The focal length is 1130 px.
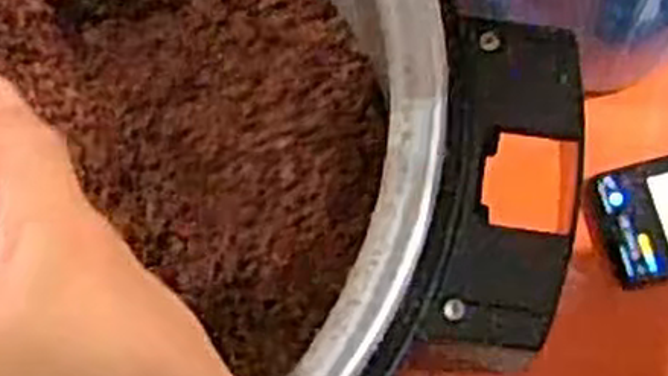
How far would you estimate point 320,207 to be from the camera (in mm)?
513

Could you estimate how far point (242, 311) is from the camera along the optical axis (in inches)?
20.39

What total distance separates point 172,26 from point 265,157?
101 millimetres

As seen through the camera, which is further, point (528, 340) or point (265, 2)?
point (265, 2)

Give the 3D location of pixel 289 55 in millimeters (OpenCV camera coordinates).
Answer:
(-20, -62, 534)

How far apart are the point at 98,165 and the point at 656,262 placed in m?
0.347

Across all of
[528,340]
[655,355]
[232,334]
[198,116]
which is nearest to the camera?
[528,340]

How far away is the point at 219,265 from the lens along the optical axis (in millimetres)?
538

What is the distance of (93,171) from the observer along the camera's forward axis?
0.581 metres

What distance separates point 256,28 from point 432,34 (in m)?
0.174

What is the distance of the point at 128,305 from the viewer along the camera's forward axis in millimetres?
284

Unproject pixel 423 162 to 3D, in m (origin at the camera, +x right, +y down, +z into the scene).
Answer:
(0.031, -0.009, 0.385)

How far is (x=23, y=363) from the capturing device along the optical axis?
27.2 centimetres

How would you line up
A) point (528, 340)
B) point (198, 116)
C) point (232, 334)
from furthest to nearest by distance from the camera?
point (198, 116), point (232, 334), point (528, 340)

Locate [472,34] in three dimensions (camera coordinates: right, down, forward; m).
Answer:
(0.050, -0.055, 0.407)

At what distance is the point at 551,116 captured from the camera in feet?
1.335

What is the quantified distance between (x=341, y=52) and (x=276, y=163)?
60 mm

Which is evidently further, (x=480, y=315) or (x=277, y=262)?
(x=277, y=262)

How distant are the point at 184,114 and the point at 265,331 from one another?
13.2cm

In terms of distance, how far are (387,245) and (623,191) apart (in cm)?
37.6

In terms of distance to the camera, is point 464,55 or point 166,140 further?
point 166,140

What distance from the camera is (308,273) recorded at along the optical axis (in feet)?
1.656

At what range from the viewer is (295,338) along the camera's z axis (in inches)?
19.53
